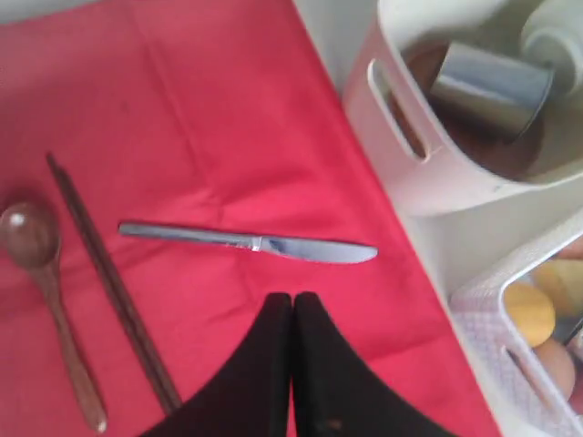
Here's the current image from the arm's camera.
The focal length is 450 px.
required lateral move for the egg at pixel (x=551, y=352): Right.
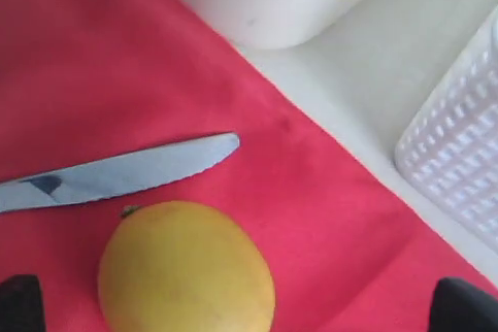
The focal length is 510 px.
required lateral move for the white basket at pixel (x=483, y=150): Right.
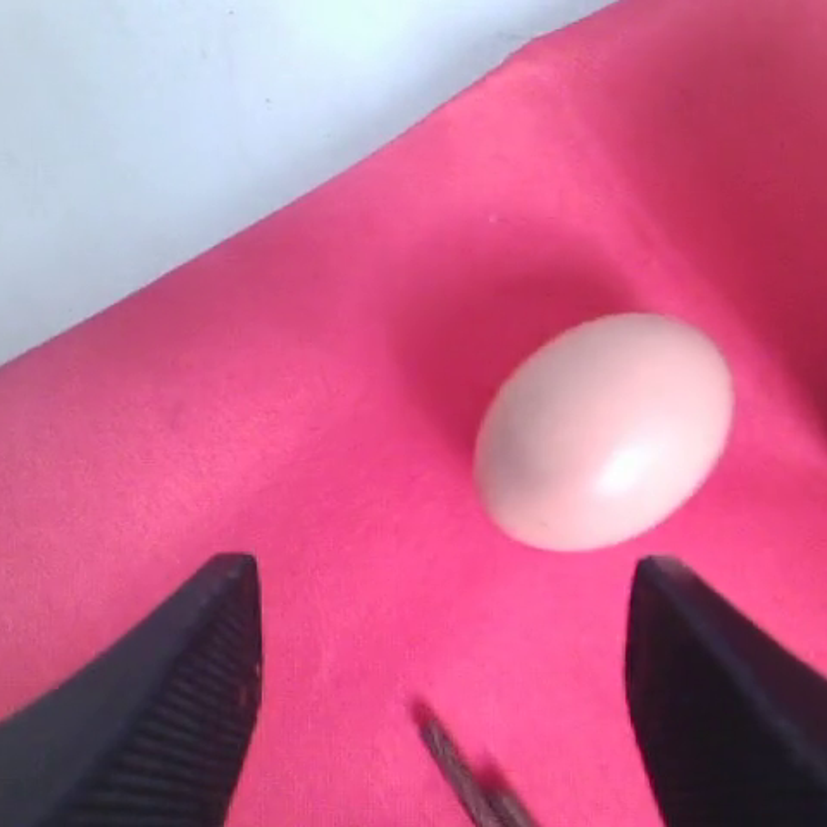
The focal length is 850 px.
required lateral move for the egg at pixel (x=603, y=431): Right.
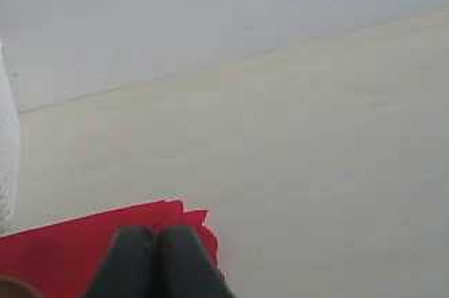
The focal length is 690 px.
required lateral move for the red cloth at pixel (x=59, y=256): Left.
